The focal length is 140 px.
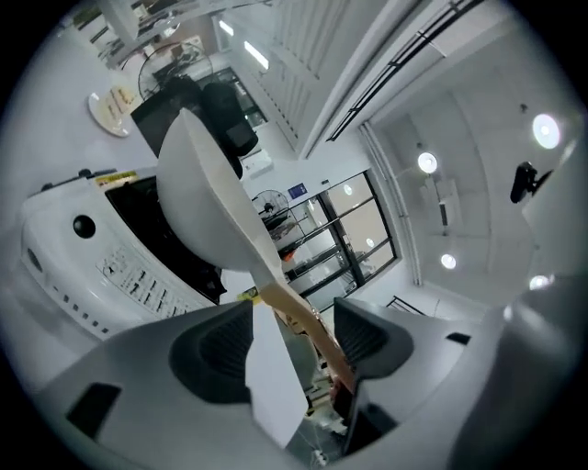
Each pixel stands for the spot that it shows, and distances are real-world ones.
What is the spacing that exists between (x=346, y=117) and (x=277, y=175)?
2.128 m

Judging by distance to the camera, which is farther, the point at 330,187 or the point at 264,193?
the point at 330,187

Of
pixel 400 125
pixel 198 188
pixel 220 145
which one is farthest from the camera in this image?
pixel 400 125

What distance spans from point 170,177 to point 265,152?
3.386 m

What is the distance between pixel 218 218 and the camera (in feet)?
0.373

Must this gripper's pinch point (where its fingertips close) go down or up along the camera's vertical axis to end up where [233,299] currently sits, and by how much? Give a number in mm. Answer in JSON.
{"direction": "down", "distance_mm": 150}

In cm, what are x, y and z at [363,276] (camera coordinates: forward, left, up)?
(442.8, -236.0, -148.0)

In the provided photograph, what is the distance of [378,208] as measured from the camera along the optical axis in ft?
14.535

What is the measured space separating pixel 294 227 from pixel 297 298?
10.974ft

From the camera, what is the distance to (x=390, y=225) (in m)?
4.375

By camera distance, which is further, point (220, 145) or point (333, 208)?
point (333, 208)

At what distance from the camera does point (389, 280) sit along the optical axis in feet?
14.219

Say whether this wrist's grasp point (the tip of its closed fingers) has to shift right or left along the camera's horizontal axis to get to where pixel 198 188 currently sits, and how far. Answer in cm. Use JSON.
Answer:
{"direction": "left", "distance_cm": 9.3}

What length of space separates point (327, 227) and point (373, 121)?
3518 millimetres

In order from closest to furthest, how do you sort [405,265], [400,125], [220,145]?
[220,145]
[400,125]
[405,265]

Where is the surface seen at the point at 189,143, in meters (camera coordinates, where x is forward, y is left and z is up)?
(0.104, 0.106, 0.091)

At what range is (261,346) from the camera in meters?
0.357

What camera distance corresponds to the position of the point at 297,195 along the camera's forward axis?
3484 mm

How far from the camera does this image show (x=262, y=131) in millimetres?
3141

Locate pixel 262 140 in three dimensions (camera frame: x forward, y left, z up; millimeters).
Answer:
(3170, 859, 2440)

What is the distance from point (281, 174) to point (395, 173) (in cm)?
370.1

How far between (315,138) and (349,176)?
1751 mm

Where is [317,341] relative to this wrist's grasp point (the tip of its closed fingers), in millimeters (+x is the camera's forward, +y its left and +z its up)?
(18, -16, -63)

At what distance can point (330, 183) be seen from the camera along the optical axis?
3.660 meters

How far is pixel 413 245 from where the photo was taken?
387.7 cm

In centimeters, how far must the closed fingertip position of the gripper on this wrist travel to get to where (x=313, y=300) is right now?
465.1

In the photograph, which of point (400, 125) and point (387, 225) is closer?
point (400, 125)
